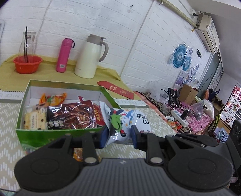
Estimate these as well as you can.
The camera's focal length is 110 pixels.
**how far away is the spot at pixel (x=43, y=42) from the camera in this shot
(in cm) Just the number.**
47.4

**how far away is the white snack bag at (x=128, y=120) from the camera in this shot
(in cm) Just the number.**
16.0

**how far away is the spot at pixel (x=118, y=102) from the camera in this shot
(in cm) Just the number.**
52.1

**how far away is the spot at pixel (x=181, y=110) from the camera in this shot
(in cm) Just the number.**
106.3

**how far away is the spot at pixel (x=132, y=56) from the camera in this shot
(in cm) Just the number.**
85.9

